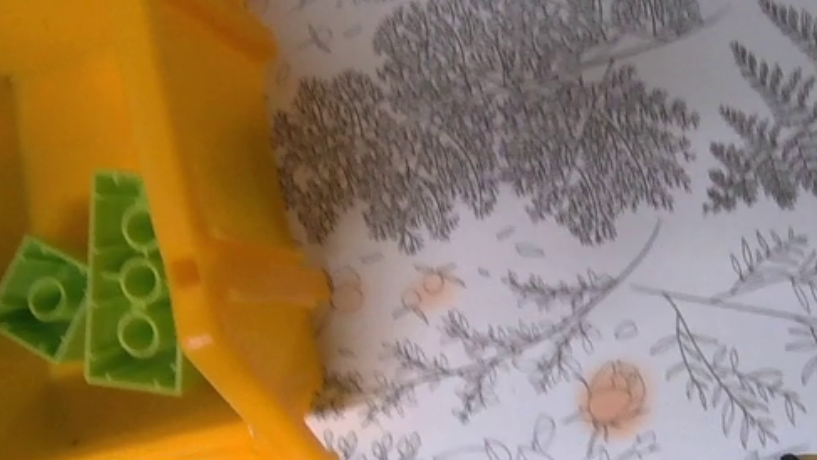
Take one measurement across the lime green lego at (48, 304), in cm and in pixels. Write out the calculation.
True span ≈ 3.1 cm
Edges: (27, 348), (71, 259)
Span in the image = √((71 − 27)² + (348 − 259)²) = 99 px
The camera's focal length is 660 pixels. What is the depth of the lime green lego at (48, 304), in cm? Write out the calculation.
Depth = focal length × true span / span in the image = 660 × 3.1 / 99 = 20.7 cm
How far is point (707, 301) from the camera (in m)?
0.199
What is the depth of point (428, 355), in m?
0.213
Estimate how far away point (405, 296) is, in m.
0.216
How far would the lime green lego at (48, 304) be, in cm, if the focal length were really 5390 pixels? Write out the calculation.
Depth = focal length × true span / span in the image = 5390 × 3.1 / 99 = 168.8 cm
